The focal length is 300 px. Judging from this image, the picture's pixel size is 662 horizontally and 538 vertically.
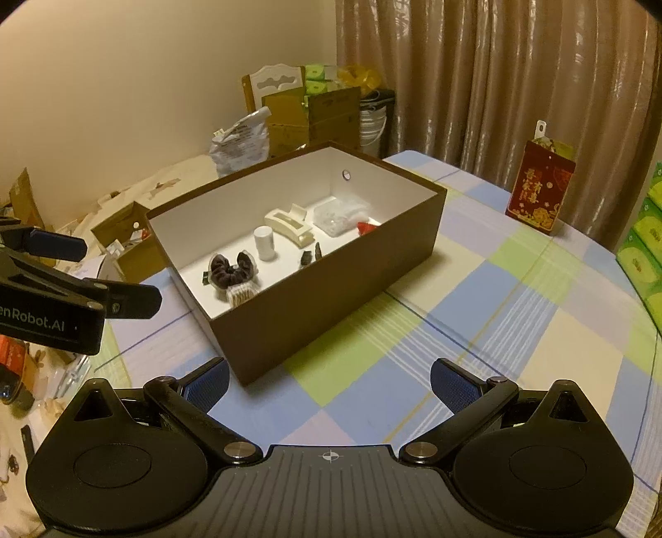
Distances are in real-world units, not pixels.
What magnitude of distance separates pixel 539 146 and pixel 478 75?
1031 millimetres

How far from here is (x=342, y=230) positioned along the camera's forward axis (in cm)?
49.9

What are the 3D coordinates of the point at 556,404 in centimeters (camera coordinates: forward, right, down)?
(6.6, 6.6, 3.4)

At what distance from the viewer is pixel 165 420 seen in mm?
69

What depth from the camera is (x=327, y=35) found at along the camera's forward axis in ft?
5.033

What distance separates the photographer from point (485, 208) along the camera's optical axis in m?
0.561

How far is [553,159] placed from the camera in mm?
402

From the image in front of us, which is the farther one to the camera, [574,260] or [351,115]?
[351,115]

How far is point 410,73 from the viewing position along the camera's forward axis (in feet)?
4.416

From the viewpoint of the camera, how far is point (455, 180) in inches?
25.27

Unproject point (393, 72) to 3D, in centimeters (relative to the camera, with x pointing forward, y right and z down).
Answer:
(142.1, 37.0, -121.7)

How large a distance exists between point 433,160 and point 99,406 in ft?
2.681

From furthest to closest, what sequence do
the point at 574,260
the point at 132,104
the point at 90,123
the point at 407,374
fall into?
the point at 132,104, the point at 90,123, the point at 574,260, the point at 407,374

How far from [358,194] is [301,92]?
1.141 meters

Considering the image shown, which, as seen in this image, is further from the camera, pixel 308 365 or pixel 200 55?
pixel 200 55

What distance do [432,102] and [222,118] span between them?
1164mm

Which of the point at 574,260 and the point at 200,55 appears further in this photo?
the point at 200,55

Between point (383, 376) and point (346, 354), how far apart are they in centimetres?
5.0

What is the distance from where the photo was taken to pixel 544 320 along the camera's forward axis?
0.361 metres

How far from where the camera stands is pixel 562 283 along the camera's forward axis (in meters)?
0.409

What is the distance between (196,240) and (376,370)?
0.325 m

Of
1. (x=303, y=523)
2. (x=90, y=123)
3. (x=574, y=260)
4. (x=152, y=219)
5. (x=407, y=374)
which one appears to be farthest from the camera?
(x=90, y=123)

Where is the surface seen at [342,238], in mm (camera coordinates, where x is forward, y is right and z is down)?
(495, 22, -79)
